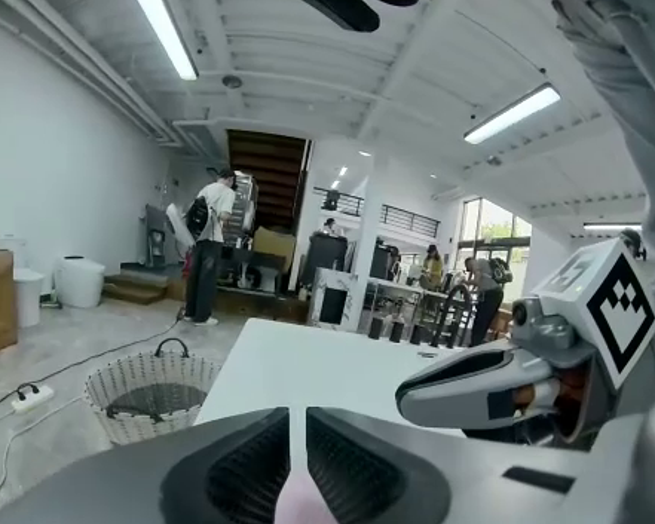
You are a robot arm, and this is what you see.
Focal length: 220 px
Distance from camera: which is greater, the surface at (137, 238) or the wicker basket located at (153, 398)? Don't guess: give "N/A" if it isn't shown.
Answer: The surface at (137, 238).
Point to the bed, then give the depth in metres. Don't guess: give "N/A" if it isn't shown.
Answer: N/A
